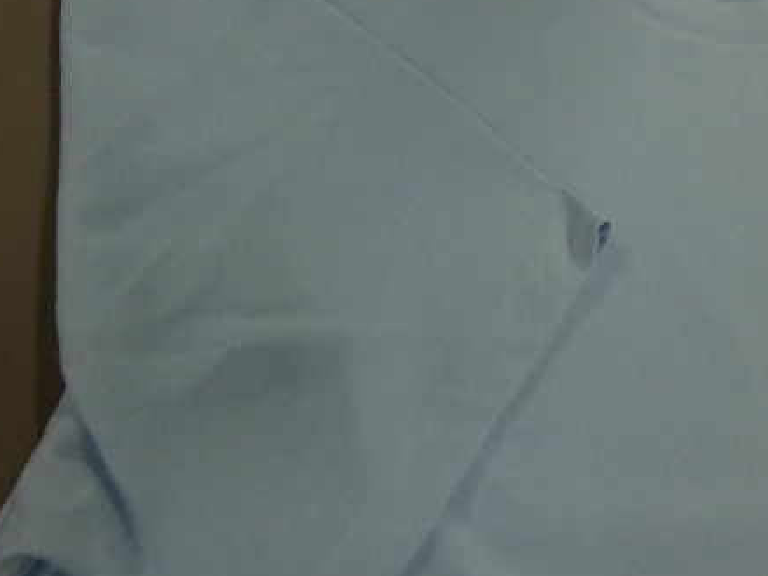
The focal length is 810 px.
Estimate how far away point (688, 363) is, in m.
0.302
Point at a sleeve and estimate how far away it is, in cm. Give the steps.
Pixel: (320, 276)
Edge pixels: (57, 232), (559, 322)
Span in the image = √((559 - 57)² + (322 - 232)²) = 510 px
Physical span ≈ 16.5 cm
Distance = focal length · physical span / span in the image = 810 · 16.5 / 510 = 26.2 cm
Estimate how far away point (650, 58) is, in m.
0.329
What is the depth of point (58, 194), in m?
0.246
